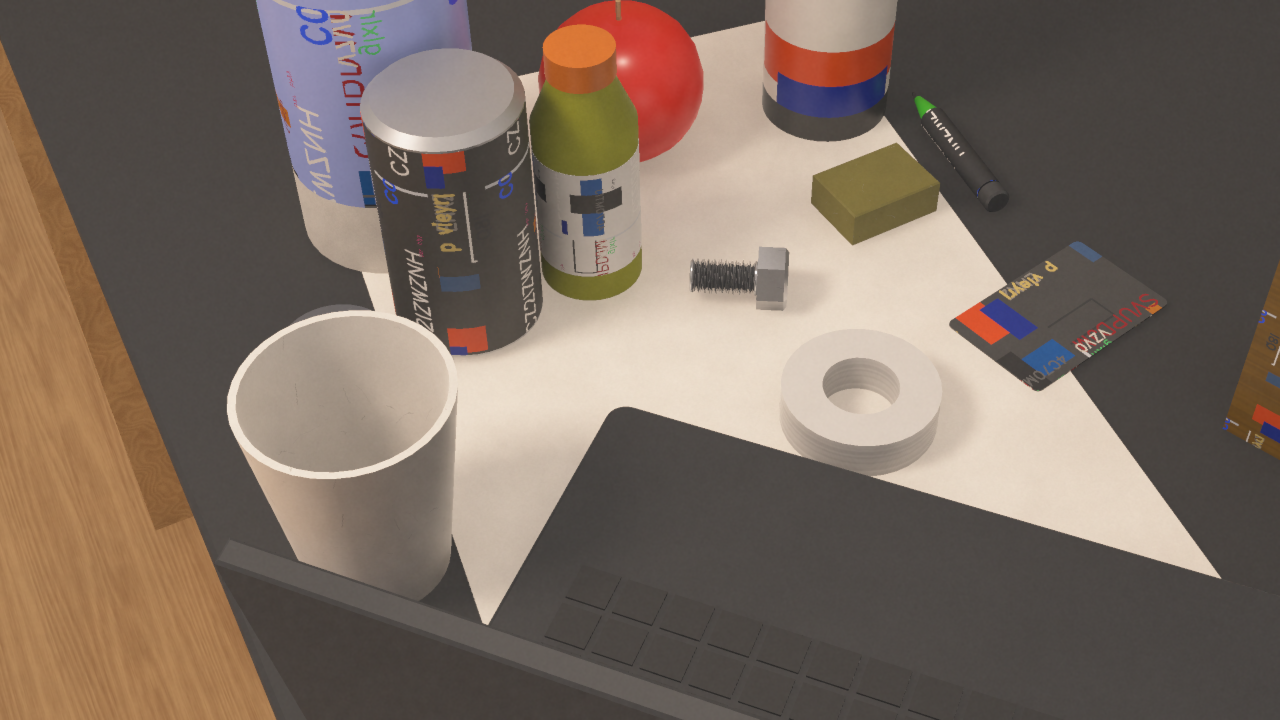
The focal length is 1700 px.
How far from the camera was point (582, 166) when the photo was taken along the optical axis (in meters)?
0.71

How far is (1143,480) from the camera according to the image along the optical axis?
68.9 centimetres

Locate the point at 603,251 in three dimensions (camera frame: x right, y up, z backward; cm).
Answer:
(-1.6, 4.8, -74.8)

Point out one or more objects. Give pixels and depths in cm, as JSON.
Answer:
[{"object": "cup", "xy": [349, 422], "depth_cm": 66.0}, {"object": "can", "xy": [455, 197], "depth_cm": 67.5}]

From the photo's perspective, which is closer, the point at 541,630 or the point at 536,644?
the point at 536,644

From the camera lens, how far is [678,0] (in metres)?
0.93

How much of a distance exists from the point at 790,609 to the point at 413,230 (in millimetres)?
215

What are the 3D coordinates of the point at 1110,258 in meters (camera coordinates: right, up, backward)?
(0.216, 0.047, -0.782)

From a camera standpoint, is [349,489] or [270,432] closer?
[349,489]

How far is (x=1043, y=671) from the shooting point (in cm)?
61.3

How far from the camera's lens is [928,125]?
839 mm

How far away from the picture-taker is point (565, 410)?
28.43 inches

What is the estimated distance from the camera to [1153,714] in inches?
23.60

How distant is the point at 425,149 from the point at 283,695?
213mm

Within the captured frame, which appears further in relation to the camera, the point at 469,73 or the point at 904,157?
the point at 904,157

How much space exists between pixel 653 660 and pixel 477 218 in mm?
193

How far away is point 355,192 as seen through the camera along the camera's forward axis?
2.458ft
